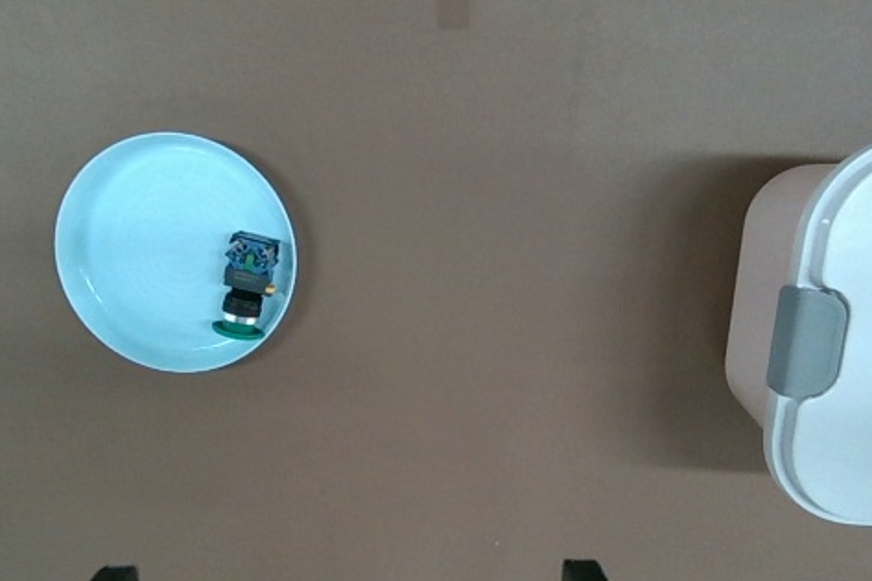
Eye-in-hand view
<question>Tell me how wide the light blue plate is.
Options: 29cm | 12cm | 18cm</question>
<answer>18cm</answer>
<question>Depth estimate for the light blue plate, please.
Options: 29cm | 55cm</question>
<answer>55cm</answer>
